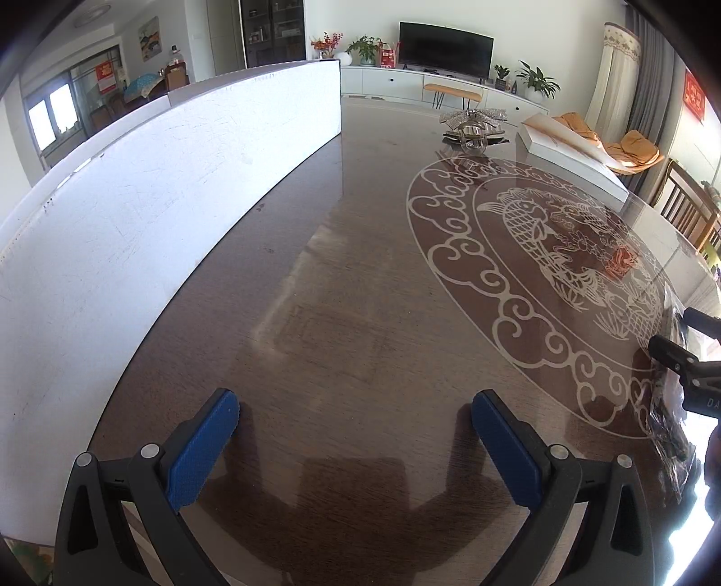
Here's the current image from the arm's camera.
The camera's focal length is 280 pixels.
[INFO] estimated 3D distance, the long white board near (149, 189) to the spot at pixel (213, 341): 90 millimetres
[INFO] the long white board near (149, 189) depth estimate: 106 millimetres
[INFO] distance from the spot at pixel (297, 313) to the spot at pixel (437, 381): 79 millimetres
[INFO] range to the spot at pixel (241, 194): 184 millimetres
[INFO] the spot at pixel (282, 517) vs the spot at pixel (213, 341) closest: The spot at pixel (282, 517)
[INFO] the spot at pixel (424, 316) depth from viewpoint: 143 millimetres
